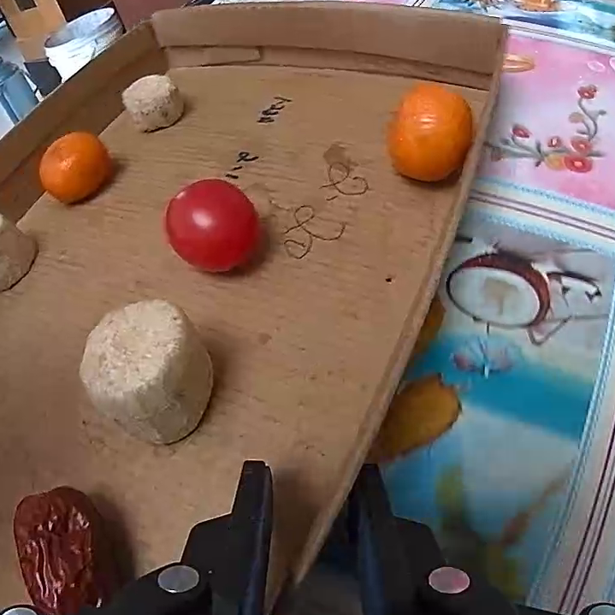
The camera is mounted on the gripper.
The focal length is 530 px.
Is the red tomato near (x=212, y=225) too wide for a parallel gripper with a 2 centimetres stroke?
=> yes
Up or down in the image: which way must the shallow cardboard tray near (x=227, y=26) move to reach the dried red date near (x=59, y=551)?
=> down
left or right: which way does the dried red date near (x=59, y=551) go to reach the red tomato near (x=212, y=225)?
=> right
Which way does the shallow cardboard tray near (x=227, y=26) have to go in the picture to reach the red tomato near (x=212, y=225)? Up or down?
=> down
